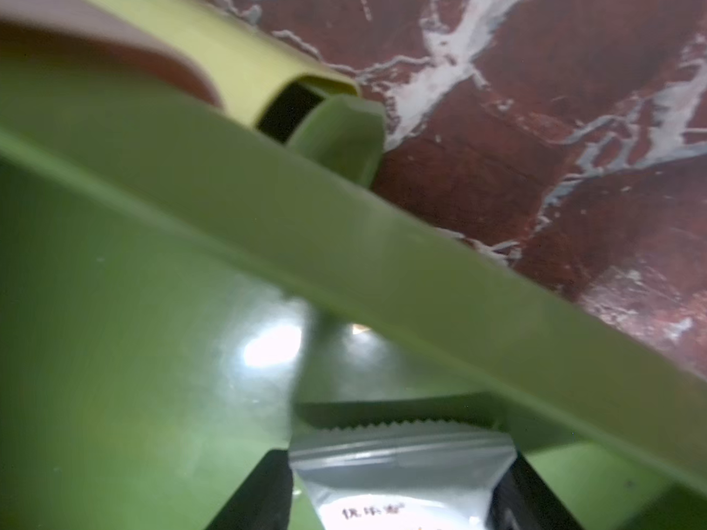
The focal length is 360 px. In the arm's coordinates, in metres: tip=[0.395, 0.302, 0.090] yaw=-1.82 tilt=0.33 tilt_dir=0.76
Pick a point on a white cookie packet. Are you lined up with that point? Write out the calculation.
White cookie packet: at (400, 484)
Going straight down, the gripper lands at: (392, 468)
Gap right in the image: about 0.004 m
Gap up in the image: about 0.000 m
Image right, in the arm's axes = (cos(yaw), sin(yaw)) = (cos(-1.82), sin(-1.82)) = (-0.247, -0.969)
Image up, in the arm's axes = (-sin(yaw), cos(yaw)) = (0.969, -0.247)
Move = gap right * image right + gap up * image up = 0.004 * (-0.247, -0.969) + 0.000 * (0.969, -0.247) = (-0.001, -0.004) m
Goal = tip + move = (0.395, 0.302) + (-0.001, -0.004) = (0.394, 0.298) m
Length of the move = sqrt((-0.001)^2 + (-0.004)^2) = 0.004 m
Lined up (within 0.02 m)? 0.004 < 0.02, so yes
